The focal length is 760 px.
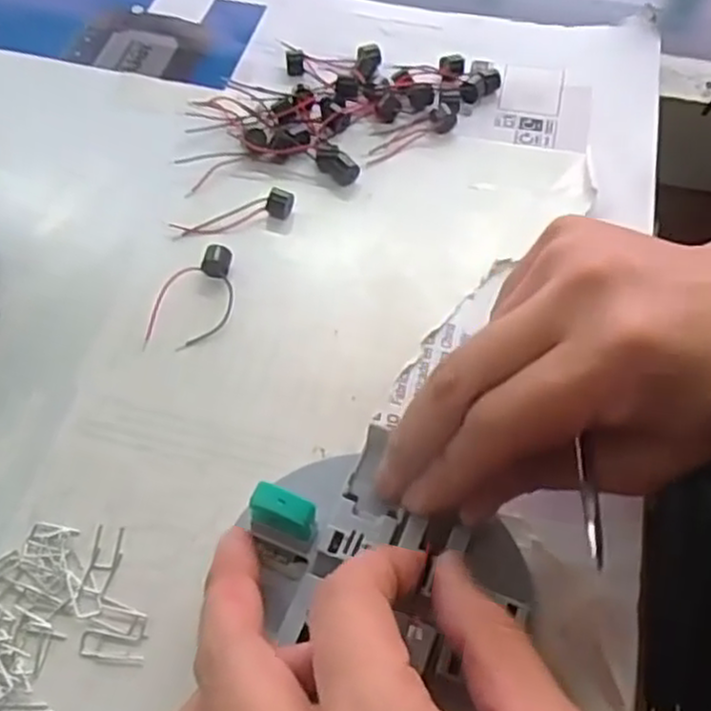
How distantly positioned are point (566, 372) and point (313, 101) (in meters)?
0.231

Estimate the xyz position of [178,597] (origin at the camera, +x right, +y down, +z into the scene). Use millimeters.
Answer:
(-60, 81, 256)

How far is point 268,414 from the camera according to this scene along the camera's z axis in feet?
0.973

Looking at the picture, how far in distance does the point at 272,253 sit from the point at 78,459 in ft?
0.399

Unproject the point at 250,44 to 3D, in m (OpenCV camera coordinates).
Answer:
(-0.058, -0.171, 0.418)

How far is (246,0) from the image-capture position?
445 millimetres

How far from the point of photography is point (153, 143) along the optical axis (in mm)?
372

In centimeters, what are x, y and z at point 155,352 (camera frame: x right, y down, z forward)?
(-8.1, -0.1, 30.8)

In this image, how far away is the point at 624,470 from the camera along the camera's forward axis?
0.233m

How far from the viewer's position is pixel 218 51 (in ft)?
1.368

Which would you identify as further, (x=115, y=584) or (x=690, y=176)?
(x=690, y=176)

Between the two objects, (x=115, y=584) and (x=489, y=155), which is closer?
(x=115, y=584)

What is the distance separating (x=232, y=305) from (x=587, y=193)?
0.558ft

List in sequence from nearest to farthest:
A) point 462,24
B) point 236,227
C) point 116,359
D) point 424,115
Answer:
point 116,359
point 236,227
point 424,115
point 462,24

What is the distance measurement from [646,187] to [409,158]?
117 mm

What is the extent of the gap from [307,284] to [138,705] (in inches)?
6.91

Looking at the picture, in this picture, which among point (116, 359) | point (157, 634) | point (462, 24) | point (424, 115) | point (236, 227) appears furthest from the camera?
point (462, 24)

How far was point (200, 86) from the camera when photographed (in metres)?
0.397

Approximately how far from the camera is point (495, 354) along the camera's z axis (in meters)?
0.224

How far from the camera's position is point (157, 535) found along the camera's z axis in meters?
0.268

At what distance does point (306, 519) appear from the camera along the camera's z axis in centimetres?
23.3

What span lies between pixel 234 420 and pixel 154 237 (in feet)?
0.331

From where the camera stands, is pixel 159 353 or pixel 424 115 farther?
pixel 424 115
